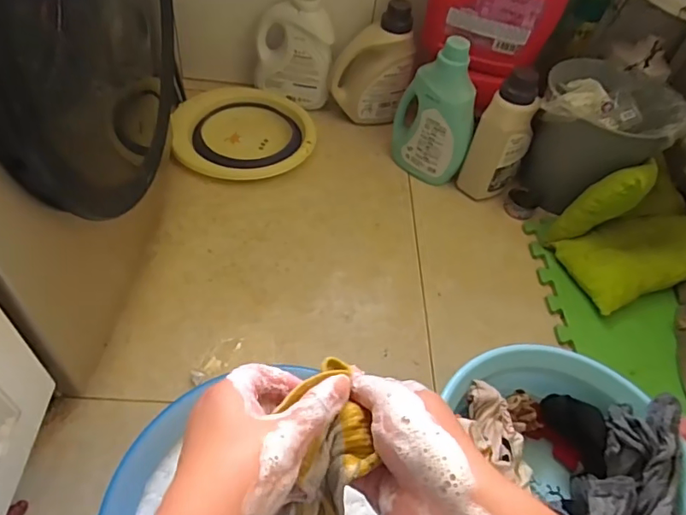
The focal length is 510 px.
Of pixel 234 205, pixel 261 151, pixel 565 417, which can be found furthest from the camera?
pixel 261 151

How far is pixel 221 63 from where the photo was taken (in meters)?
1.31

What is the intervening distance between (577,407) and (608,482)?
0.10m

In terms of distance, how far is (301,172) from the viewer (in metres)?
1.10

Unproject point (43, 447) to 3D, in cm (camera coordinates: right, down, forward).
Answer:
(-40.2, 25.5, 67.3)

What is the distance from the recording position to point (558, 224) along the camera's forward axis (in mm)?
1017

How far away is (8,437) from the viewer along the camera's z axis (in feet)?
1.74

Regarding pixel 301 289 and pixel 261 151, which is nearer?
pixel 301 289

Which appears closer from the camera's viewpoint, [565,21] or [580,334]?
[580,334]

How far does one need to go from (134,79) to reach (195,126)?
0.945 ft

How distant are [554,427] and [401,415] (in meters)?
0.58

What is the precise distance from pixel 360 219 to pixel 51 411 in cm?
62.7

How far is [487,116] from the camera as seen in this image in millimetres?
1011

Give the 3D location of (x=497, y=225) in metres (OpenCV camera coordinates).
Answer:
(0.325, -0.067, 1.070)

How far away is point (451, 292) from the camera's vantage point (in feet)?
3.11

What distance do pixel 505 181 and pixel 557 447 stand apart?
567mm

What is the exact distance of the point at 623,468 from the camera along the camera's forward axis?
674 mm

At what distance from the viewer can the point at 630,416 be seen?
675 millimetres

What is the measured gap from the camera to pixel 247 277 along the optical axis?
0.90 metres

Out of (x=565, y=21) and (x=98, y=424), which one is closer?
(x=98, y=424)

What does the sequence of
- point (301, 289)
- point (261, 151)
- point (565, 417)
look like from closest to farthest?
point (565, 417)
point (301, 289)
point (261, 151)

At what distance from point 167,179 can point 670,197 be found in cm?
109.6

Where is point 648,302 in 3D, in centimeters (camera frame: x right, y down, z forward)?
(58.5, 8.7, 97.7)
